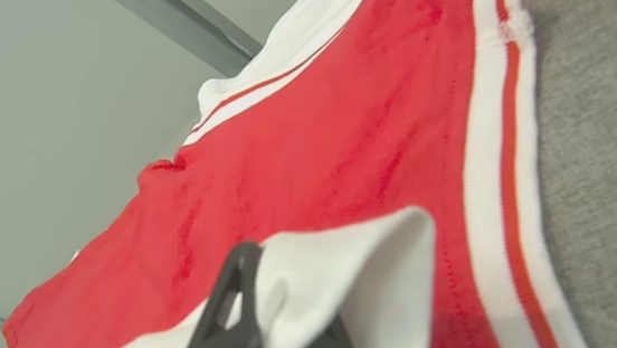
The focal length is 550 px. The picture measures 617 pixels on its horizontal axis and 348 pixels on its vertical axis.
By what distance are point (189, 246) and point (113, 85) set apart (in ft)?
1.713

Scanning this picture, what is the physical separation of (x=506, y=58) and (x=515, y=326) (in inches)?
2.64

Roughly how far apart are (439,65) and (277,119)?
7.8cm

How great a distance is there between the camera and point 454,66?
156mm

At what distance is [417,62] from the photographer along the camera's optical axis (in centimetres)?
17.0

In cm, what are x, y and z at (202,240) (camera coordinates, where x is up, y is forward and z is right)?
(-2.8, 22.6, -4.4)

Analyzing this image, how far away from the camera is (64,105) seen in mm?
713

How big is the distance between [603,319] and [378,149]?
79mm

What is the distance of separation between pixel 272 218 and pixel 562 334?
10.7 cm

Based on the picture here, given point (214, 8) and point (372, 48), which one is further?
point (214, 8)

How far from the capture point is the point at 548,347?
4.04 inches

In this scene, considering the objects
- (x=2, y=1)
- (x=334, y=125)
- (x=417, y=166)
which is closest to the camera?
(x=417, y=166)

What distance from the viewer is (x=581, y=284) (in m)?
0.104

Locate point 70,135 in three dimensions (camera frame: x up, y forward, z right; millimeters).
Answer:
(54, 753, -334)

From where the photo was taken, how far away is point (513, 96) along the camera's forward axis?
13.5 centimetres

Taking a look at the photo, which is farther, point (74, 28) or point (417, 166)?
point (74, 28)

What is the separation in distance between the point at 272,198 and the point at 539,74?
0.315 ft

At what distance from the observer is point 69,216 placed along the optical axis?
88.1 cm

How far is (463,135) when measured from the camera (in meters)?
0.141

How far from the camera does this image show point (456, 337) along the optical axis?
117 mm

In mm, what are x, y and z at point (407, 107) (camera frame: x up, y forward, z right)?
(18, 163, 28)

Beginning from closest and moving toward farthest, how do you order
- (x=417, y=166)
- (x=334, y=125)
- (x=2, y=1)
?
(x=417, y=166)
(x=334, y=125)
(x=2, y=1)

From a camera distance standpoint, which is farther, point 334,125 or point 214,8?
point 214,8
